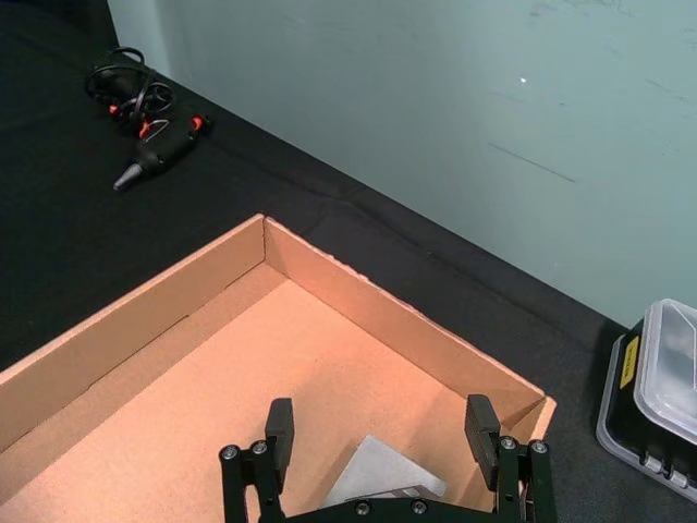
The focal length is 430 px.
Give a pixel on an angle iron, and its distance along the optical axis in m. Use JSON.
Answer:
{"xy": [384, 478], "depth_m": 0.175}

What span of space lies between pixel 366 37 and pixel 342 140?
17.5 cm

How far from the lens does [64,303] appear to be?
25.7cm

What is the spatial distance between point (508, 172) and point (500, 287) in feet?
1.044

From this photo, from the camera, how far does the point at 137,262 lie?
0.944 ft

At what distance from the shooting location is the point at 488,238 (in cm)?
66.2

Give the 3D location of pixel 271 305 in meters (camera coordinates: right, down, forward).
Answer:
(-0.049, 0.028, 0.275)

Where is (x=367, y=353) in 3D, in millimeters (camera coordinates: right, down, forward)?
(12, 55, 260)

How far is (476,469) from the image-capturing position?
0.723 feet

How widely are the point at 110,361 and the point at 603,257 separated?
57.7cm

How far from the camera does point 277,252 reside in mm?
285

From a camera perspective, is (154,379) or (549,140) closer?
(154,379)

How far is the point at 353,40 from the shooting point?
24.46 inches

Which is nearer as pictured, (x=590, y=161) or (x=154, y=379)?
(x=154, y=379)

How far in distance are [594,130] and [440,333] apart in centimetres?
39.6

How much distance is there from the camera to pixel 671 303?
0.257 m

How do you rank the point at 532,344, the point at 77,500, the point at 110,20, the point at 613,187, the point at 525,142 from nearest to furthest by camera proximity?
the point at 77,500 → the point at 532,344 → the point at 613,187 → the point at 525,142 → the point at 110,20

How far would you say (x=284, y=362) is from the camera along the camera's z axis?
0.248 meters
